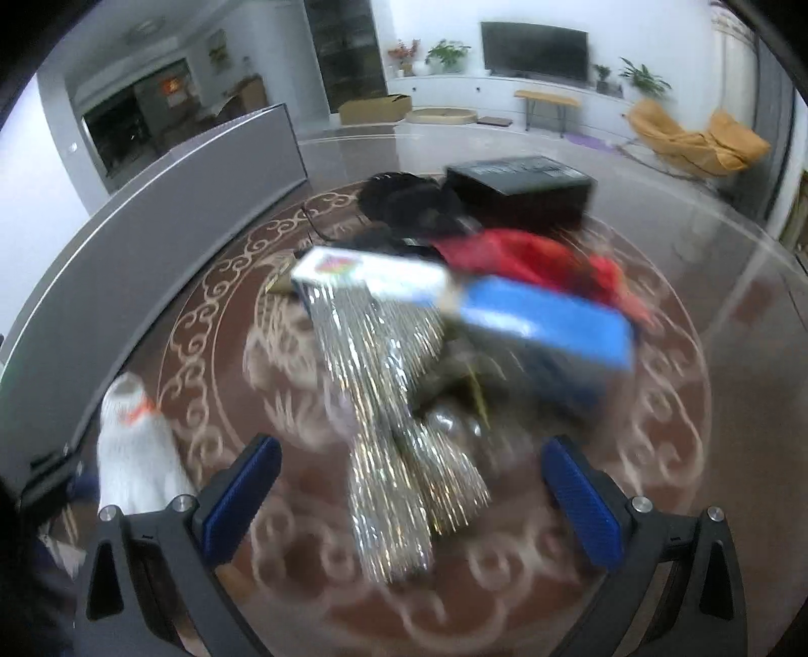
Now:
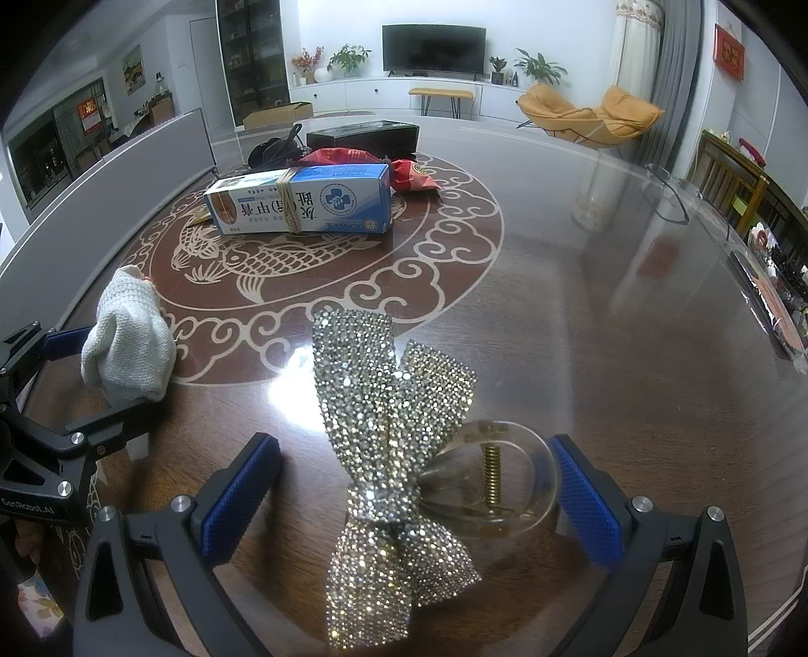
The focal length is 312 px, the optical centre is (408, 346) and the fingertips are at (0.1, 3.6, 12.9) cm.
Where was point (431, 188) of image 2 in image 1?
[637, 320]
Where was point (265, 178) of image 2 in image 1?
[408, 284]
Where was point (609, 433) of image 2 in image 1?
out of view
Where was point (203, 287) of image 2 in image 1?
[296, 448]
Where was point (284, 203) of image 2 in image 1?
[442, 341]
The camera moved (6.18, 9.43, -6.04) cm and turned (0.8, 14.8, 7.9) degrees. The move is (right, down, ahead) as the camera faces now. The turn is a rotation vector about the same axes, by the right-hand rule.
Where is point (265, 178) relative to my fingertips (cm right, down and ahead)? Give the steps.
Match in image 1: (408, 284)
Lens distortion: too large to triangulate
Depth by eye ≈ 17.0 cm
Right of the camera ≈ -9.6 cm
Down from the camera ≈ -11.3 cm
Offset = (right, down, depth) - fingertips = (-9.6, -11.3, 17.0) - (0.1, 3.6, 12.9) = (-9.7, -14.9, 4.1) cm
Between the fingers? no
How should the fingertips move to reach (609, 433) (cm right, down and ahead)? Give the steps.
Match in image 1: out of view, so can't triangulate
Depth by eye ≈ 11.3 cm
Right of the camera ≈ 8.8 cm
Down from the camera ≈ 3.8 cm
Offset = (right, down, depth) - fingertips = (8.8, 3.8, 11.3) - (0.1, 3.6, 12.9) = (8.7, 0.2, -1.6) cm
Between the fingers? no
